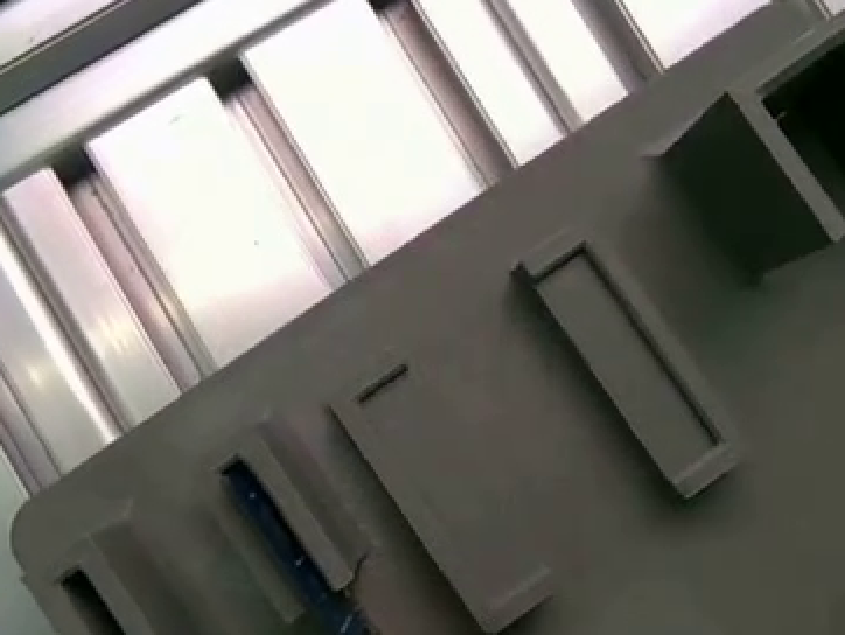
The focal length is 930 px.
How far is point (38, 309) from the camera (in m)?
0.202
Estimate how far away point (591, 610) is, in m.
0.194
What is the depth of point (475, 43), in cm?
20.7
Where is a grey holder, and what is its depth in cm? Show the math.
Position in the image: (615, 328)
Edges: (553, 243), (719, 477)
Apparent size = sqrt((719 - 553)^2 + (477 - 243)^2) = 287 px
Physical size: about 5.7 cm
Depth = focal length * physical size / apparent size = 930 * 5.7 / 287 = 18.5 cm
